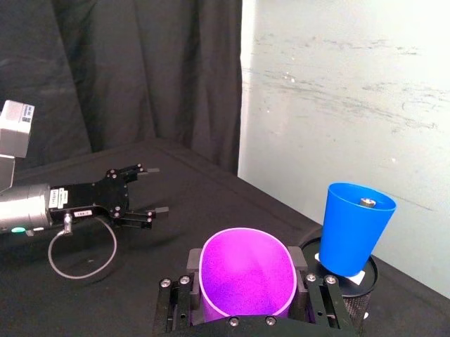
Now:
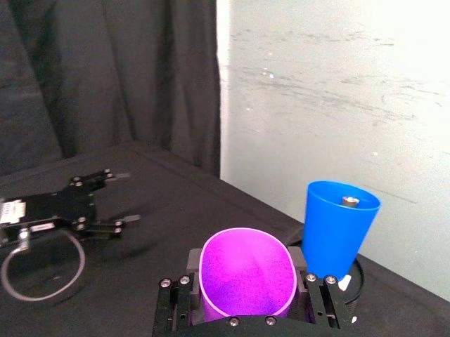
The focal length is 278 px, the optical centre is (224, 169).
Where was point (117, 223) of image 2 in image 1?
[149, 213]
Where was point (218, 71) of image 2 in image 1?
[240, 74]
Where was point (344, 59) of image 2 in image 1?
[366, 66]
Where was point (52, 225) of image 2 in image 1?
[90, 212]
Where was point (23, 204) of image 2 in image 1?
[66, 192]
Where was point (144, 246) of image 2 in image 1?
[169, 237]
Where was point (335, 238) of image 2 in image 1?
[351, 235]
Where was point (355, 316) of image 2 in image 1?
[367, 313]
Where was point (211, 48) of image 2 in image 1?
[235, 51]
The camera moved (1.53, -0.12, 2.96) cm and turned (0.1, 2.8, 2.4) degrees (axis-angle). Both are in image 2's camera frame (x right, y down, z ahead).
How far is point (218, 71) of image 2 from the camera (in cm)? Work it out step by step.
In image 1: (240, 74)
Lens distortion: small
Without the rotation = (240, 74) rotated by (-0.1, -2.8, -2.4) degrees = (222, 74)
Parallax in x = 222 - 218 = 4 px, too small to triangulate
Depth by eye ≈ 88.7 cm
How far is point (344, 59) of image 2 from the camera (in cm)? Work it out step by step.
In image 1: (366, 66)
Lens distortion: small
Without the rotation = (366, 66) rotated by (-0.1, -2.8, -2.4) degrees = (345, 63)
Parallax in y = 63 - 59 = 4 px, too small to triangulate
Depth by eye ≈ 63.0 cm
